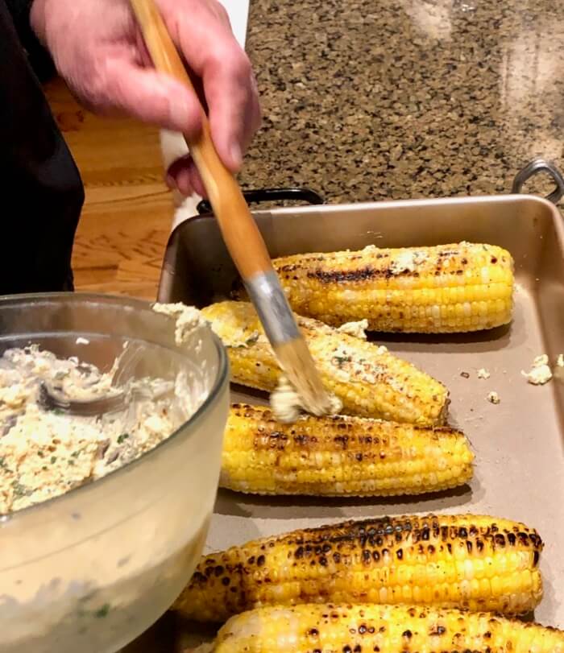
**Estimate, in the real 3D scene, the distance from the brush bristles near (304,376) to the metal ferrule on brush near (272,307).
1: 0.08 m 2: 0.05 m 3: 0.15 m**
2

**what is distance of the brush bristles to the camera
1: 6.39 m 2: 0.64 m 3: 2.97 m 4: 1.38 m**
2

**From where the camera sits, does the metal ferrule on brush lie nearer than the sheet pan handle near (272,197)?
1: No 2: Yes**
2

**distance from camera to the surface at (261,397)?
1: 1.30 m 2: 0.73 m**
2

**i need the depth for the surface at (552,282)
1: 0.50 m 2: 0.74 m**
2

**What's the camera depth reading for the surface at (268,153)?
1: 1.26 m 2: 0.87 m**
2

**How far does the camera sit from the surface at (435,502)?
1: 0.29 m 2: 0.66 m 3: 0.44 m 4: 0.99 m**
2

